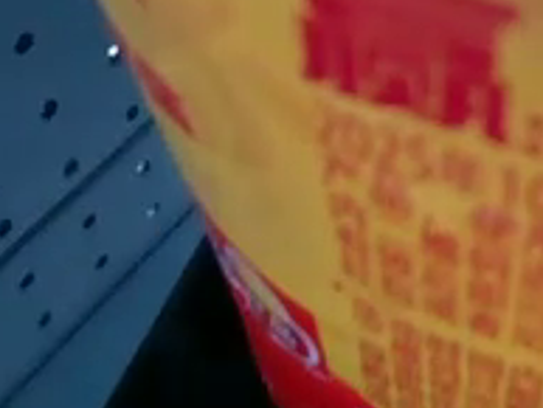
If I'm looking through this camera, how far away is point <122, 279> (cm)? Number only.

31.3

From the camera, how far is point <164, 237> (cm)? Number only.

32.4

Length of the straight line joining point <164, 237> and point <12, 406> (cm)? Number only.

6.9

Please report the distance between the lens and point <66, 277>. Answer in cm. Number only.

29.1

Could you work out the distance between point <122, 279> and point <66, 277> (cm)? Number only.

2.6

